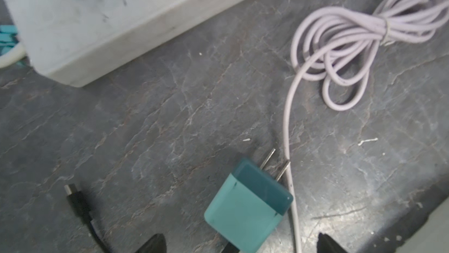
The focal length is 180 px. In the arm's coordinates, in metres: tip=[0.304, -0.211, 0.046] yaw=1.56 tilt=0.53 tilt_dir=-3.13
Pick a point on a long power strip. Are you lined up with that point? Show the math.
Long power strip: at (81, 36)
Spot straight below the gripper: (240, 228)
Offset right in the picture ≈ -0.098 m
Offset up in the picture ≈ 0.111 m
Picture right, in the arm's axes = (cos(yaw), sin(yaw)) = (cos(1.56), sin(1.56)) = (0.011, 1.000)
Picture up, in the arm's axes = (-sin(yaw), cos(yaw)) = (-1.000, 0.011)
Move = offset right × picture right + offset up × picture up = -0.098 × (0.011, 1.000) + 0.111 × (-1.000, 0.011) = (-0.112, -0.097) m
Target = tip + move = (0.304, -0.211) + (-0.112, -0.097) = (0.192, -0.308) m
Length of the move = √((-0.112)² + (-0.097)²) = 0.148 m
Lined up (within 0.02 m)? 0.148 ≥ 0.02, so no
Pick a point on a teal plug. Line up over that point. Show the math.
Teal plug: at (247, 208)
Spot straight below the gripper: (240, 228)
Offset right in the picture ≈ 0.005 m
Offset up in the picture ≈ 0.011 m
Picture right, in the arm's axes = (cos(yaw), sin(yaw)) = (cos(1.56), sin(1.56)) = (0.011, 1.000)
Picture up, in the arm's axes = (-sin(yaw), cos(yaw)) = (-1.000, 0.011)
Move = offset right × picture right + offset up × picture up = 0.005 × (0.011, 1.000) + 0.011 × (-1.000, 0.011) = (-0.011, 0.005) m
Target = tip + move = (0.304, -0.211) + (-0.011, 0.005) = (0.293, -0.206) m
Length of the move = √((-0.011)² + 0.005²) = 0.012 m
Already lined up (within 0.02 m)? 0.012 < 0.02, so yes
